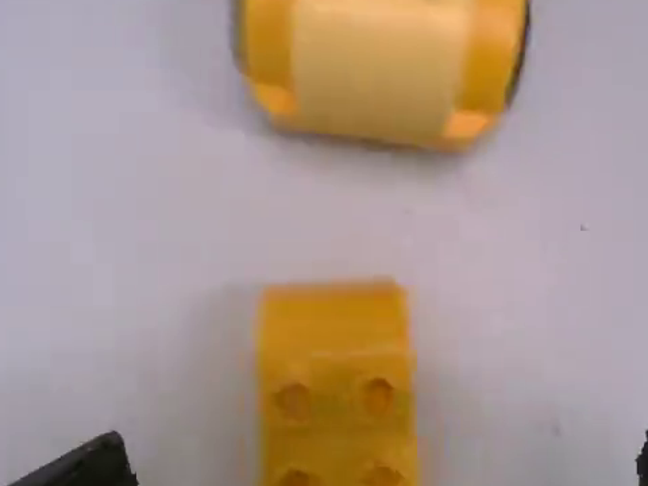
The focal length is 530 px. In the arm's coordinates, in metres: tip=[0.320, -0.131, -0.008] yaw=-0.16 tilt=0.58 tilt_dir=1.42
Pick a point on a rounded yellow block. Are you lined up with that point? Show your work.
Rounded yellow block: at (371, 39)
Where the gripper would land: (388, 453)
Error right in the image ~ -0.002 m
Error up in the image ~ 0.076 m
Image right, in the arm's axes = (cos(yaw), sin(yaw)) = (cos(-0.16), sin(-0.16)) = (0.987, -0.159)
Image up, in the arm's axes = (-sin(yaw), cos(yaw)) = (0.159, 0.987)
Move = error right * image right + error up * image up = -0.002 * (0.987, -0.159) + 0.076 * (0.159, 0.987) = (0.010, 0.075) m
Target = tip + move = (0.320, -0.131) + (0.010, 0.075) = (0.330, -0.056) m
Length of the move = sqrt(0.010**2 + 0.075**2) = 0.076 m
Lined up (within 0.02 m)? 0.076 >= 0.02, so no
